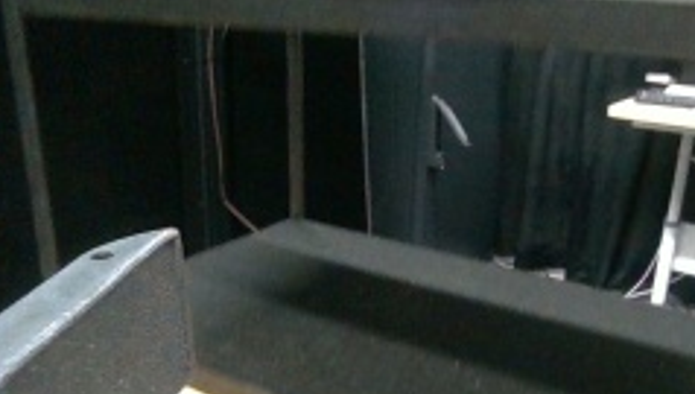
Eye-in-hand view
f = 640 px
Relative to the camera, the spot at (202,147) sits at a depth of 1612 mm.
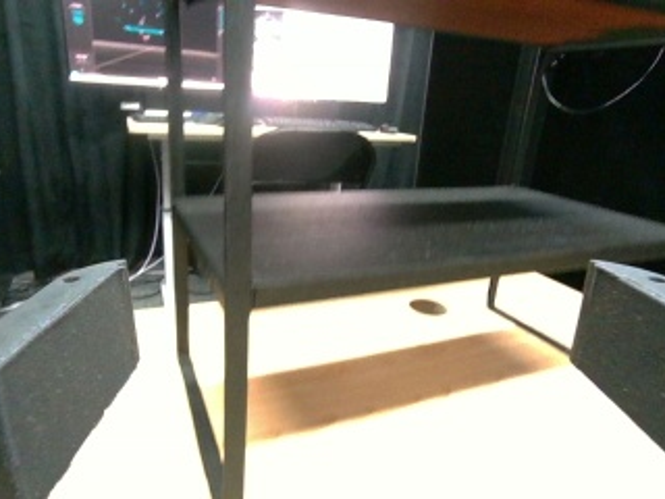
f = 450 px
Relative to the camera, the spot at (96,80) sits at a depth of 1616 mm.
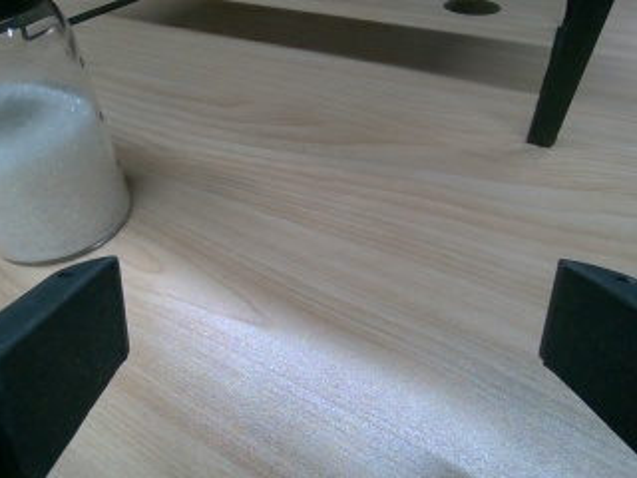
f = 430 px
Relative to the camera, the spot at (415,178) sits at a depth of 262 mm.
